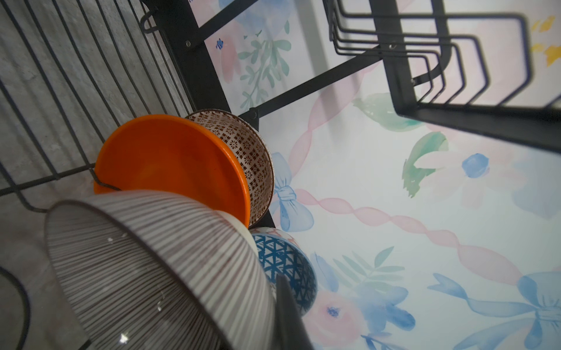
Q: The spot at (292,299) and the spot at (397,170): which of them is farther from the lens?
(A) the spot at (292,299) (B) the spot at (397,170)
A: B
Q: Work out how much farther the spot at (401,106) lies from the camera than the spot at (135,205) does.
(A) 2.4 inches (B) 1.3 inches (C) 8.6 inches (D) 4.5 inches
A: D
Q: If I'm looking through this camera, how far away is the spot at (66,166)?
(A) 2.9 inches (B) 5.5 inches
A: B
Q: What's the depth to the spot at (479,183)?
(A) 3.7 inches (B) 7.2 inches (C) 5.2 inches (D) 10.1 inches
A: D
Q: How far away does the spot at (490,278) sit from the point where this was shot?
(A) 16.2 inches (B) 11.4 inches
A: B
